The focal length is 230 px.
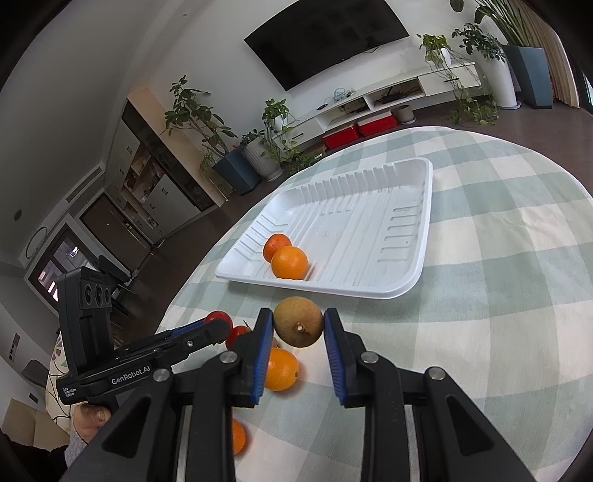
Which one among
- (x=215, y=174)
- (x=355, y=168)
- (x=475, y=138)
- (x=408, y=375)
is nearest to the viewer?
(x=408, y=375)

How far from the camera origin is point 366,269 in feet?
0.667

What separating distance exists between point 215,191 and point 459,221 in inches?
125.64

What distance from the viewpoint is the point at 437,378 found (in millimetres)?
60

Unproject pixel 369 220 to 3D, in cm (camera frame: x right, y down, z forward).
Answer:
(8.3, -4.2, 25.1)

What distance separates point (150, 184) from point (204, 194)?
1.432 metres

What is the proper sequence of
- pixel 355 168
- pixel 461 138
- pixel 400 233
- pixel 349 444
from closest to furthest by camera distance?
1. pixel 349 444
2. pixel 400 233
3. pixel 461 138
4. pixel 355 168

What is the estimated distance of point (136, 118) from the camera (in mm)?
2130

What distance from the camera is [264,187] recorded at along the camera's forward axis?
2.409 meters

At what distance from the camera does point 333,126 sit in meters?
1.827

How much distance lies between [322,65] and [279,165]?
1190mm

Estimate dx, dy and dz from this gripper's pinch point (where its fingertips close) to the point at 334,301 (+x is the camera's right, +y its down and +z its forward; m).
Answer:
(0.032, 0.003, 0.070)

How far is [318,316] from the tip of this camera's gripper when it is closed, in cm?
2.3

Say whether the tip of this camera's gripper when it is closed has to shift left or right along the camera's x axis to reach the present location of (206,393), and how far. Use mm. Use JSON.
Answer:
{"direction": "left", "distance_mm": 30}

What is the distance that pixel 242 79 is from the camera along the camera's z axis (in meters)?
1.808

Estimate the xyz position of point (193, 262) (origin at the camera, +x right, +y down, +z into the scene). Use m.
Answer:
(-1.080, 0.054, 2.191)

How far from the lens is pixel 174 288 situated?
206.2cm

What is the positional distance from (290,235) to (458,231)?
22.7 cm

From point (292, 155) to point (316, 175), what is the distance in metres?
1.835

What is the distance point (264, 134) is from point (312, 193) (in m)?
2.189

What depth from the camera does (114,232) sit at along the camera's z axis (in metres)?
3.926

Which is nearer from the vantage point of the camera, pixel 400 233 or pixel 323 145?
pixel 400 233

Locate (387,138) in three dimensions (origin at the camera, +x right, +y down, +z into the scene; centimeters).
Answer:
(18.2, -23.8, 38.7)

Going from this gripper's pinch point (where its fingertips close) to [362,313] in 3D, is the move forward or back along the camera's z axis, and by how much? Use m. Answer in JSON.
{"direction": "forward", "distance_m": 0.045}

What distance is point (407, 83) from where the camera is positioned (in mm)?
1347

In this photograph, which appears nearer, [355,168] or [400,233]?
[400,233]
